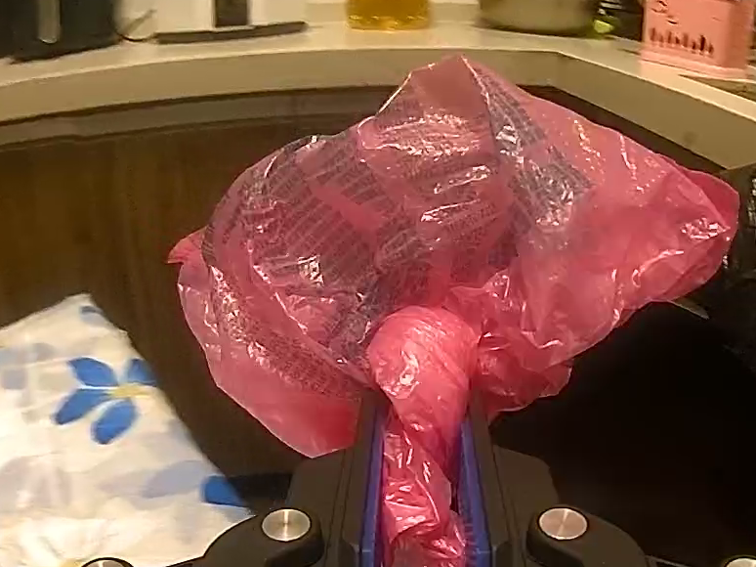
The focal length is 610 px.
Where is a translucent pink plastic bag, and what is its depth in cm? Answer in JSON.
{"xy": [466, 239], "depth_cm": 12.2}
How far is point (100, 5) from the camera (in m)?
0.90
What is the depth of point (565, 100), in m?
0.77
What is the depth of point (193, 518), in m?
0.27
